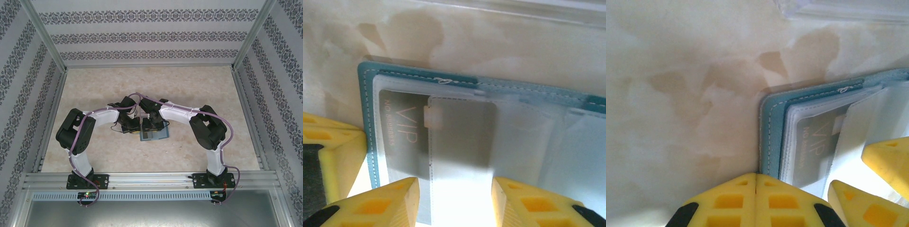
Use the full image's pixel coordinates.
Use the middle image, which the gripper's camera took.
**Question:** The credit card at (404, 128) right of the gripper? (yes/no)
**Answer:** no

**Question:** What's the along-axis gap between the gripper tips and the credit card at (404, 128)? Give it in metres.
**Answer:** Something like 0.011 m.

